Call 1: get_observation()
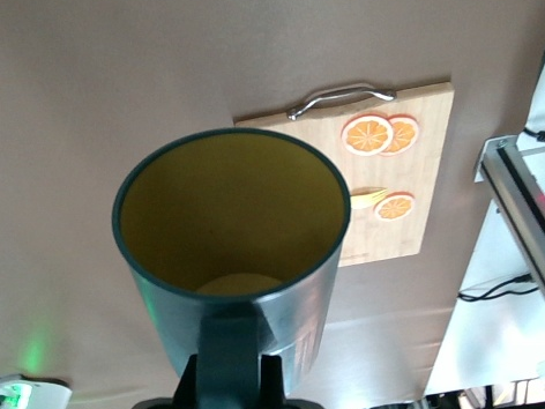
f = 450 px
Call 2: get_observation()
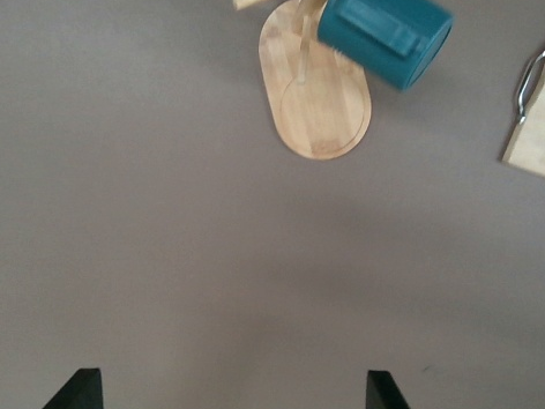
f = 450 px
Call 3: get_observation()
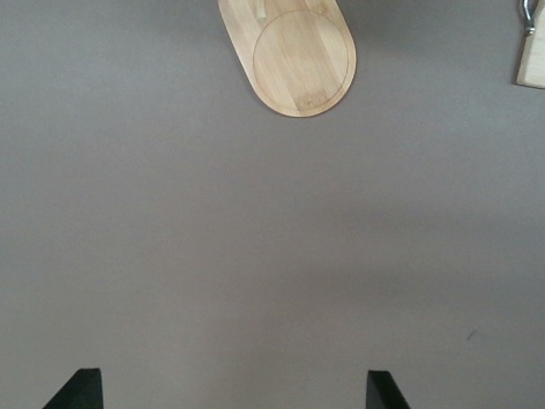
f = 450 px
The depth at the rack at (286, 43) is 56 centimetres.
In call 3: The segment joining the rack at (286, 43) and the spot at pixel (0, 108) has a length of 38 centimetres.
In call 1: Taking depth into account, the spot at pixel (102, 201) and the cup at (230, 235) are 41 centimetres apart.
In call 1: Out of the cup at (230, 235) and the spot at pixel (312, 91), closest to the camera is the cup at (230, 235).
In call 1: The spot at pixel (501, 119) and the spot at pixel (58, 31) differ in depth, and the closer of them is the spot at pixel (58, 31).
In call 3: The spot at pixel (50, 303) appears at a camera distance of 61 centimetres.
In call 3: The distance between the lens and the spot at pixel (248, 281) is 62 centimetres.
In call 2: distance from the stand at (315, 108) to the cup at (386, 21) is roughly 26 centimetres
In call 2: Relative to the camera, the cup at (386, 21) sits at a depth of 38 centimetres.
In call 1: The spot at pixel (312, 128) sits 50 centimetres from the camera.
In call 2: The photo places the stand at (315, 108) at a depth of 64 centimetres.
